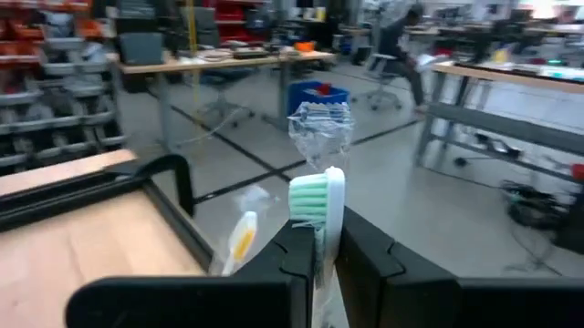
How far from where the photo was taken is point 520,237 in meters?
1.728

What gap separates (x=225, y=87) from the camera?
3031 millimetres

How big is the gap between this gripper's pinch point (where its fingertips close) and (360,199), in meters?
1.974

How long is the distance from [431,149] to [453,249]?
1377 millimetres

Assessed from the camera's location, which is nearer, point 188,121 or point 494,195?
point 494,195

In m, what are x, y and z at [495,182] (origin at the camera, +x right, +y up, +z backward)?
(1.568, -0.130, -2.270)

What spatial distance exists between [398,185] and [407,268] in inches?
89.47

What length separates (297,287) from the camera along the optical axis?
40 mm

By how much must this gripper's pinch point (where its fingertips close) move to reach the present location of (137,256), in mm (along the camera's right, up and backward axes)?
(-210, -97, -265)

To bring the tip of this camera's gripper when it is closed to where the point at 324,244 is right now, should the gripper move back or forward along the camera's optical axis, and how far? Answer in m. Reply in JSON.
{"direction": "back", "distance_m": 0.023}

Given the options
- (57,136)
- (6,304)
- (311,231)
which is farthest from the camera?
(57,136)

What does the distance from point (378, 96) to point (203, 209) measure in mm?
3284

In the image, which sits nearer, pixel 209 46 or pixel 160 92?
pixel 160 92

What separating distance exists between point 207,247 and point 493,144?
254.8cm

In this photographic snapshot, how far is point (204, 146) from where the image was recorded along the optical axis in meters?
2.626

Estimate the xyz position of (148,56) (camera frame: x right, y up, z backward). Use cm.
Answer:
(-92.7, 69.7, -186.7)

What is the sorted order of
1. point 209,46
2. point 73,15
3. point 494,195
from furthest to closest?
point 209,46, point 494,195, point 73,15

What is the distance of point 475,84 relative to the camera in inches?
96.77

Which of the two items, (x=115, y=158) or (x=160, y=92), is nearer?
(x=115, y=158)

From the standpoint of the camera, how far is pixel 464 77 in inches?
94.56

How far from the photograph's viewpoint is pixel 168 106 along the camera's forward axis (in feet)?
7.821

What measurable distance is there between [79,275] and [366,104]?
394.7 centimetres

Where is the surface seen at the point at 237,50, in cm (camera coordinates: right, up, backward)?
(-49.0, 101.7, -258.4)

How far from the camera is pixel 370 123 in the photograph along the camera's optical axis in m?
3.346

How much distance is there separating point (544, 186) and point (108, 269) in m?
2.680

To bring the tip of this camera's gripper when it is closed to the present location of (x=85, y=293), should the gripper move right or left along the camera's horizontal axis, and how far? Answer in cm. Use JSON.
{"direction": "left", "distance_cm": 3.5}

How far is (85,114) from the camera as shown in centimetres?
177.6
